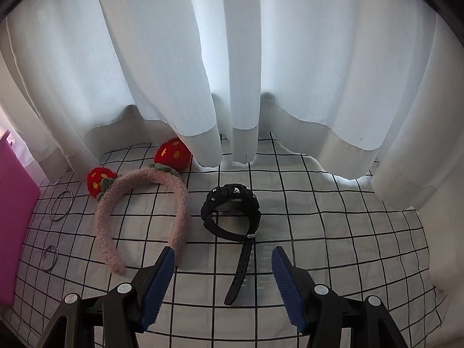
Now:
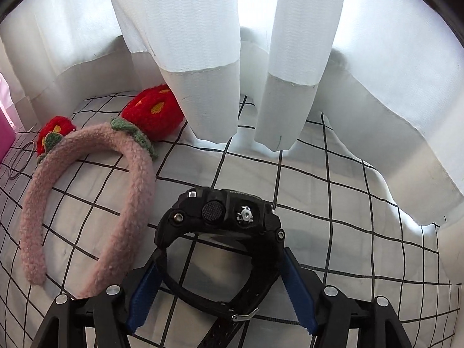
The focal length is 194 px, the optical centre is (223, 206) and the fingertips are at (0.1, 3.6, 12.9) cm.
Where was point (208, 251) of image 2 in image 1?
[224, 219]
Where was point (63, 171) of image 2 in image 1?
[116, 202]
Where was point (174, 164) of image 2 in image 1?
[194, 183]
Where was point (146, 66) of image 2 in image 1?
[158, 128]
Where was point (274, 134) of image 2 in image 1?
[242, 155]
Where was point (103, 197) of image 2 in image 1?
[157, 209]
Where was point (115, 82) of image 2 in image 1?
[129, 138]
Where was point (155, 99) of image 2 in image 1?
[174, 149]
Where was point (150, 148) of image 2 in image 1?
[180, 176]
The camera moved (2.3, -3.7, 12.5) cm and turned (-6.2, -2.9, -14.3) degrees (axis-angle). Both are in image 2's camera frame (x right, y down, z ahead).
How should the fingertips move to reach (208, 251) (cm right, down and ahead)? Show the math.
Match in image 1: (224, 219)
Lens distortion: small
Corrected for the turn = (224, 219) rotated by (6.2, 2.9, 14.3) degrees = (233, 199)
Shift in y = 199 - 251 = -52 px
Pixels from centre = 199 - 206 = -7 px
Depth = (focal length × move down - pixels from centre × move ahead) / shift = (194 × (-3.7) - (-7) × 12.5) / (-52) = (-717.8 - (-87.5)) / (-52) = -630.3 / (-52) = 12.1 cm
Right of the camera = (x - centre x) × depth / focal length = (208 - 223) × 12.1 / 194 = -0.9 cm
Down from the camera = (y - centre y) × depth / focal length = (251 - 206) × 12.1 / 194 = 2.8 cm
From the fingertips = (right, down, depth) - fingertips = (-0.9, 2.8, 12.1) - (0.1, 3.6, 12.9) = (-1.0, -0.8, -0.8) cm
Between the fingers? yes
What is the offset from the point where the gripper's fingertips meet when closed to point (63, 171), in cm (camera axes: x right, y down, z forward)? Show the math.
Match in image 1: (116, 202)
Lens distortion: too large to triangulate
Depth by eye ≈ 14.6 cm
Right of the camera ≈ -16.5 cm
Down from the camera ≈ -3.7 cm
From the fingertips = (right, down, depth) - fingertips = (-16.5, -3.7, 14.6) - (0.1, 3.6, 12.9) = (-16.6, -7.3, 1.7) cm
Between the fingers? no
